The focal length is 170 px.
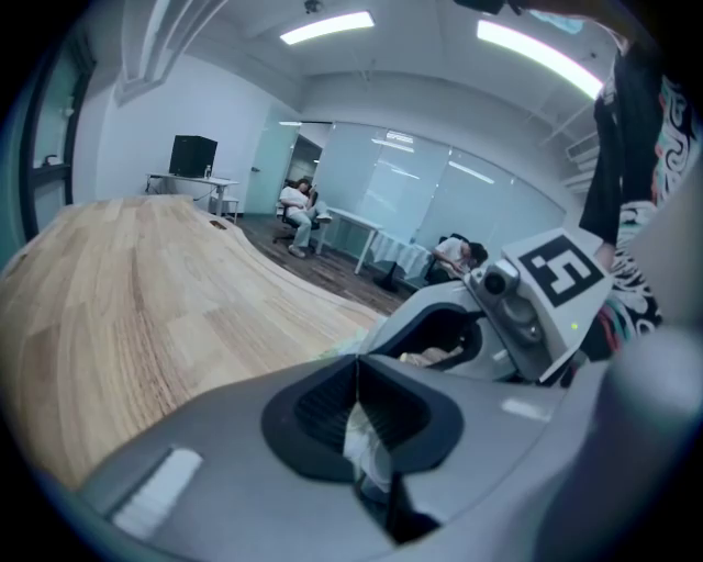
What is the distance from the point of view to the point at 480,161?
195.6 centimetres

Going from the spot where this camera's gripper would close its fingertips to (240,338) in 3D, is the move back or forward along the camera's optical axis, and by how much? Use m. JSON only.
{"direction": "forward", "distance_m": 0.080}

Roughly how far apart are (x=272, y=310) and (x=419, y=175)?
2.993 m

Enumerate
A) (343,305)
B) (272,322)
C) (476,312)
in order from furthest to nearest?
1. (343,305)
2. (272,322)
3. (476,312)

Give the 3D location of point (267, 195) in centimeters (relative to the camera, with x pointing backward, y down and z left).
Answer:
(-328.4, -177.3, 195.5)

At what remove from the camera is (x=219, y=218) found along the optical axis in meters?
0.548

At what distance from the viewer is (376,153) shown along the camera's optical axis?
2.569 metres

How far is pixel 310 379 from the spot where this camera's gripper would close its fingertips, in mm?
51

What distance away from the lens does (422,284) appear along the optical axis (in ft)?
8.526

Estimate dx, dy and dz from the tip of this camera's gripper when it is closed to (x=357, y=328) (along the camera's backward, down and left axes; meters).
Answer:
(-0.191, 0.049, 0.001)

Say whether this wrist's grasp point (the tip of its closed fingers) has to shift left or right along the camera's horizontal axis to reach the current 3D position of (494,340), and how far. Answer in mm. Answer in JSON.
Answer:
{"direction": "right", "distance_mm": 95}

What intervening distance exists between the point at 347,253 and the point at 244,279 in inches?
115.07

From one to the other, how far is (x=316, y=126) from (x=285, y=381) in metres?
4.510

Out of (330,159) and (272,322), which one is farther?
(330,159)

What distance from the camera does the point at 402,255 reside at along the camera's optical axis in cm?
201.8

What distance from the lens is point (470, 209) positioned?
86.75 inches

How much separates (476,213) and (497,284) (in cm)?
292.5

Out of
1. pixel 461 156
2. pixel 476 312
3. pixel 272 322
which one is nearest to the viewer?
pixel 476 312

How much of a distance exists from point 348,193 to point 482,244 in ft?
8.177

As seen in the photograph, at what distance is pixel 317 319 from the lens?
0.284m

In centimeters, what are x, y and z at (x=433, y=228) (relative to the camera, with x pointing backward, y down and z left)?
(-249.7, -74.2, -129.2)

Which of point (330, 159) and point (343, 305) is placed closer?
point (343, 305)

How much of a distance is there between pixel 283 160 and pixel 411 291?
386.8 cm

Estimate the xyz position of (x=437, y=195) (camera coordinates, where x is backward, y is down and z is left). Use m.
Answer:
(-2.360, -1.267, -1.350)

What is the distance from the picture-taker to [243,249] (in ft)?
1.334

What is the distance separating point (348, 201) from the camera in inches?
116.53

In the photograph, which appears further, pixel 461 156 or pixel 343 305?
pixel 461 156
